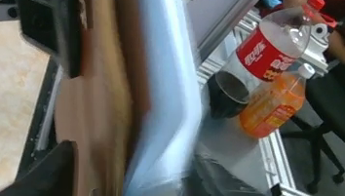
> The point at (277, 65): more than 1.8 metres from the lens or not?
No.
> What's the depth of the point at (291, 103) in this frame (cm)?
Around 94.8 centimetres.
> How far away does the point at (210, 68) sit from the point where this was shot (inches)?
Around 43.7 inches.
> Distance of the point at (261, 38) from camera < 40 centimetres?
No.
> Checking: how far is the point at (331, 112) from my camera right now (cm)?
Around 243.8 centimetres.
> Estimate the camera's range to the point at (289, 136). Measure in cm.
Around 278.6 centimetres.
